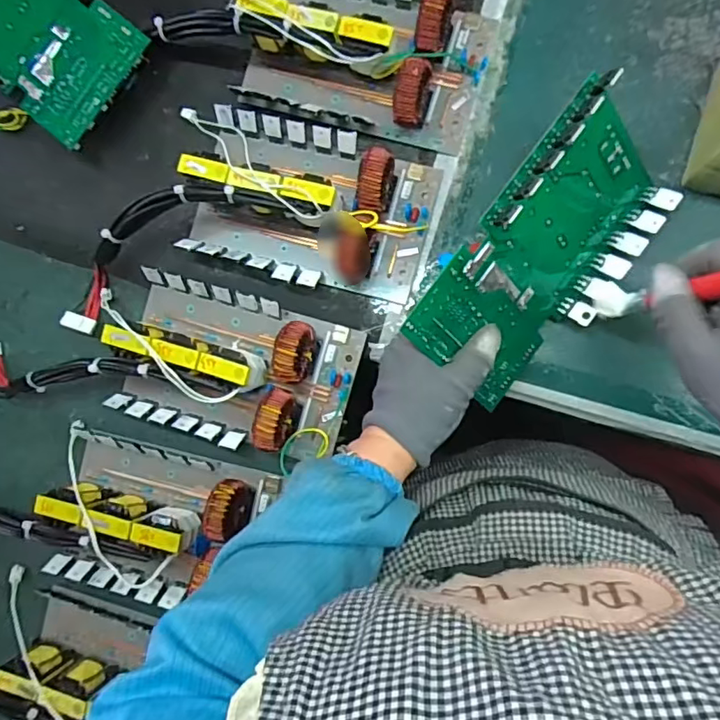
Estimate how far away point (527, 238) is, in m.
0.40
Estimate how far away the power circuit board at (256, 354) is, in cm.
47.6
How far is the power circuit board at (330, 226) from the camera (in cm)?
47.6
